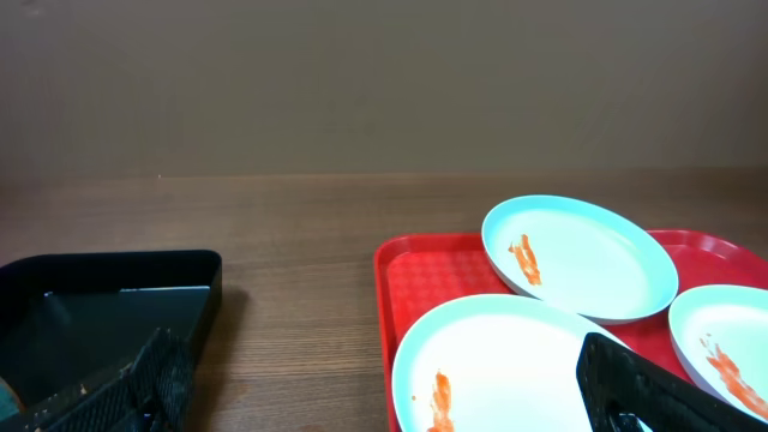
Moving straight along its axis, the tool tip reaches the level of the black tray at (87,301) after 20.4 centimeters.
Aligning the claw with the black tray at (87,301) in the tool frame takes 26.5 centimeters to the left and 14.7 centimeters down.
